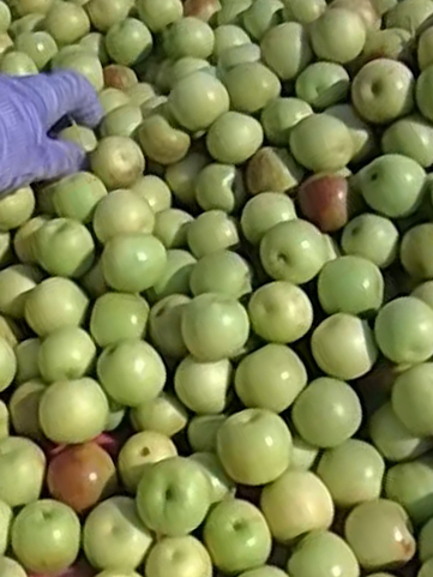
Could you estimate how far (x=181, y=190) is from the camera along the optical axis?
1.784ft

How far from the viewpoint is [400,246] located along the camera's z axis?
47.2cm

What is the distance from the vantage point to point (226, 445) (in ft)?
1.432

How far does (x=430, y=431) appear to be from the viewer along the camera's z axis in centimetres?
43.3

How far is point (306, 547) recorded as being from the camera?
42.5cm

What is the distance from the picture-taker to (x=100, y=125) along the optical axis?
0.557m

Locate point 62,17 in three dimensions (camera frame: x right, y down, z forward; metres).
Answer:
(-0.116, -0.204, 0.658)

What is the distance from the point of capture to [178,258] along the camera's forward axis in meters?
0.496

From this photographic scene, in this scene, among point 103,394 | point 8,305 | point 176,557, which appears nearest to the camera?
point 176,557

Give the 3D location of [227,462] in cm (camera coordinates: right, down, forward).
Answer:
(0.5, 8.3, 43.8)

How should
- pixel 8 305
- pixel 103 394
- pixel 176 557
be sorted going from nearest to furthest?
1. pixel 176 557
2. pixel 103 394
3. pixel 8 305

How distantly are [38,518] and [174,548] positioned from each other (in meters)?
0.064

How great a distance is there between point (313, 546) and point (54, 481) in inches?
5.01

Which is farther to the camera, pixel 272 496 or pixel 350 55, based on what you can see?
pixel 350 55

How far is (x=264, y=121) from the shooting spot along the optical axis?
531 millimetres

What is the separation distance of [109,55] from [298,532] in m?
0.383

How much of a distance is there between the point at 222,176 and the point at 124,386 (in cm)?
14.2

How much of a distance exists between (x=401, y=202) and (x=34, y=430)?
22.5 cm

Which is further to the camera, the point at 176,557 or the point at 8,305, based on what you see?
the point at 8,305

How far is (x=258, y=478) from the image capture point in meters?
0.434

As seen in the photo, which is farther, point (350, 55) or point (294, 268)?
point (350, 55)

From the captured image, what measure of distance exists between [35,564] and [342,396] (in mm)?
165

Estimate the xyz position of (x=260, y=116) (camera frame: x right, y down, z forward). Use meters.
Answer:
(0.027, -0.103, 0.534)
